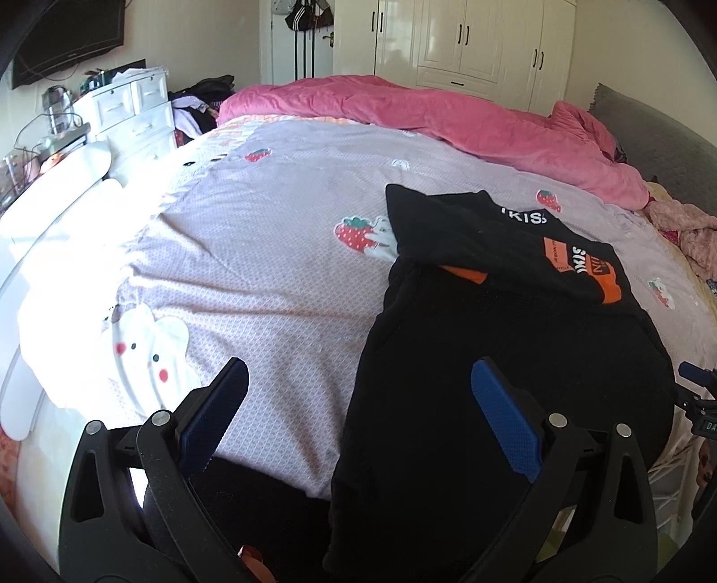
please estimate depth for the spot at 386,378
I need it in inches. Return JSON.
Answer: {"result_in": 6.8}
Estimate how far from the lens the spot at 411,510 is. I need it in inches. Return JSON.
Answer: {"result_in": 5.0}
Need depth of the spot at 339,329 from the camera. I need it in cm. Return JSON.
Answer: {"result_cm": 21.6}
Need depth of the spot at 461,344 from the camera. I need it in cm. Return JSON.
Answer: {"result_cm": 20.2}
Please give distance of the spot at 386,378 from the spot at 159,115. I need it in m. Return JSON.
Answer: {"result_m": 1.711}
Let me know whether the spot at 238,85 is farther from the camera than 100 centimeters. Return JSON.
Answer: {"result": true}
